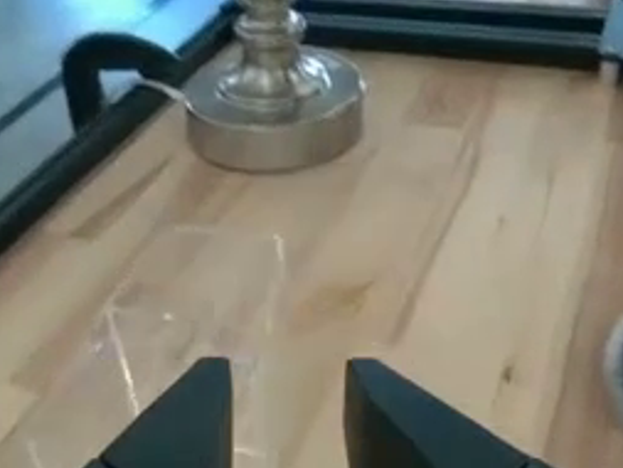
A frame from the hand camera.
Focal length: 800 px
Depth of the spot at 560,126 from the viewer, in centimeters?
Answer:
approximately 56.1cm
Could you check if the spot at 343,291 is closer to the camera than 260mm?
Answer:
no
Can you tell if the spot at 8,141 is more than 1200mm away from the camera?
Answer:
yes
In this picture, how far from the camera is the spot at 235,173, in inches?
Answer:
approximately 21.2in
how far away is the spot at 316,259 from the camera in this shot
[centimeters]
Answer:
approximately 45.9cm
